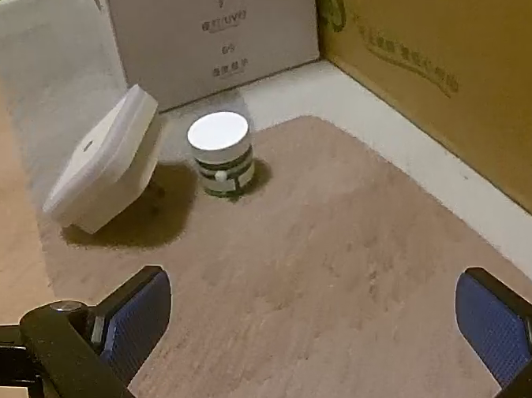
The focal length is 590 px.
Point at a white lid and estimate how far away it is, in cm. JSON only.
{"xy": [216, 136], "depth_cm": 28.8}
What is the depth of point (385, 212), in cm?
28.3
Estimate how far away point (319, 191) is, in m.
0.297
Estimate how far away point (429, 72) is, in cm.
30.2
